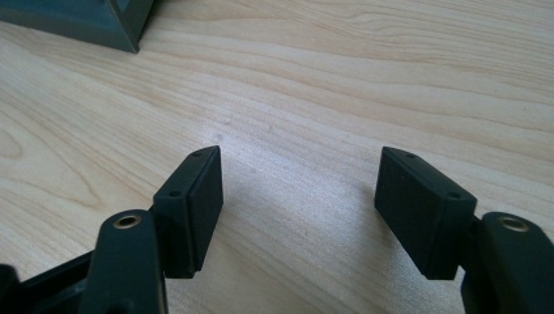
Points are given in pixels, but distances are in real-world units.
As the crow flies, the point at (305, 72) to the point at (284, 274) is 0.097 m.
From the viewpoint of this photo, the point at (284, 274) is 0.102 m away.
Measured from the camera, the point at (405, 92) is 0.139 m away.
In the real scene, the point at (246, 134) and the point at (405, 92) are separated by 0.081 m, point to point.
